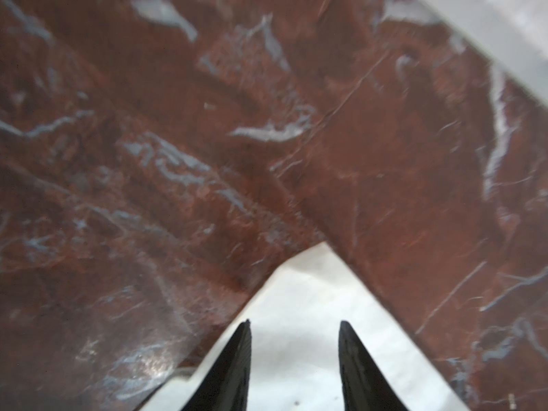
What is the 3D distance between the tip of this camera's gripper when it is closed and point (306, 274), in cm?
2.8

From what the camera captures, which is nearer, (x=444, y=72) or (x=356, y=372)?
(x=356, y=372)

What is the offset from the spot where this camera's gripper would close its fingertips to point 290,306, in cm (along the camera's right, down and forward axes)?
(0.1, -0.4, 2.0)

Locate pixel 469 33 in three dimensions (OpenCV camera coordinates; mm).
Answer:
(101, -83, 109)

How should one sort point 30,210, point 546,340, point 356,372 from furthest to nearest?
point 546,340 → point 30,210 → point 356,372

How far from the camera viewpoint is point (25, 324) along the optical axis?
0.10 metres

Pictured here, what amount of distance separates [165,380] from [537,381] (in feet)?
0.76

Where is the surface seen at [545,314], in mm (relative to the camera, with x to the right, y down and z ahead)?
(175, 66, 133)

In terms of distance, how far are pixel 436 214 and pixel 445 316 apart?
58 mm

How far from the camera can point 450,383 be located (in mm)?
131

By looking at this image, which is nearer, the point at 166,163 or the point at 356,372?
the point at 356,372

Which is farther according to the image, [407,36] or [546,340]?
[546,340]

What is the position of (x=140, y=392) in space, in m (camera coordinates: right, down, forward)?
(-0.061, 0.080, 0.113)

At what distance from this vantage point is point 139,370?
0.365 feet

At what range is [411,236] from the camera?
0.12m

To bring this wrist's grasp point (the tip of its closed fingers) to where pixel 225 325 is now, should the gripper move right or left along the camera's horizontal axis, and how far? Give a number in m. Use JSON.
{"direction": "left", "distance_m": 0.031}

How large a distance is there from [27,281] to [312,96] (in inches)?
5.45

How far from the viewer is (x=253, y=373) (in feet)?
0.38

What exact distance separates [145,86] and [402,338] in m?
0.17

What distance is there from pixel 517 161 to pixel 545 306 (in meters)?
0.09

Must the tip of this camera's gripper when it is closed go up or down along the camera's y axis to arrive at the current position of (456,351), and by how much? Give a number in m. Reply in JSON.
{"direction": "down", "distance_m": 0.032}

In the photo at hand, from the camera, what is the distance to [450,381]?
0.429ft

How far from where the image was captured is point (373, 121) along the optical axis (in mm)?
108

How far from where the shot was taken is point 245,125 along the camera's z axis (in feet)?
0.34

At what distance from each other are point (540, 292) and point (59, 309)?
258mm

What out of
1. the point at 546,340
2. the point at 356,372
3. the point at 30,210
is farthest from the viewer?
the point at 546,340

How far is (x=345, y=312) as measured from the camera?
0.385ft
